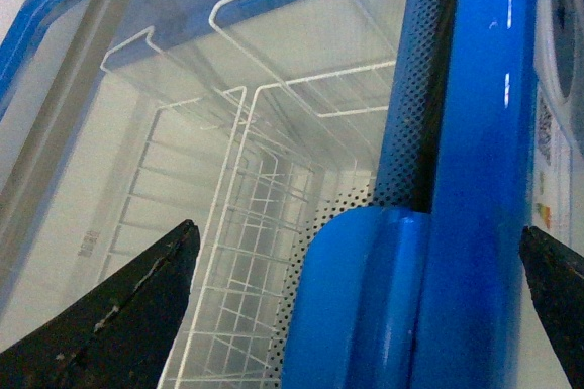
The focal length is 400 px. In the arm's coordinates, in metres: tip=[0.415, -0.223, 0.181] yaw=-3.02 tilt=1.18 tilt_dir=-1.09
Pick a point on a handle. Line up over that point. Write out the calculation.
Handle: pixel (344, 268)
Spot straight below the gripper: (409, 259)
Gap right in the image ≈ -0.020 m
Gap up in the image ≈ -0.001 m
Image right, in the arm's axes = (cos(yaw), sin(yaw)) = (cos(-3.02), sin(-3.02)) = (-0.993, -0.121)
Image up, in the arm's axes = (-sin(yaw), cos(yaw)) = (0.121, -0.993)
Move = gap right × image right + gap up × image up = -0.020 × (-0.993, -0.121) + (-0.001) × (0.121, -0.993) = (0.020, 0.003) m
Target = tip + move = (0.415, -0.223) + (0.020, 0.003) = (0.435, -0.220) m
Length of the move = √(0.020² + 0.003²) = 0.02022 m
Lined up to begin with (within 0.02 m)? 0.02022 ≥ 0.02, so no
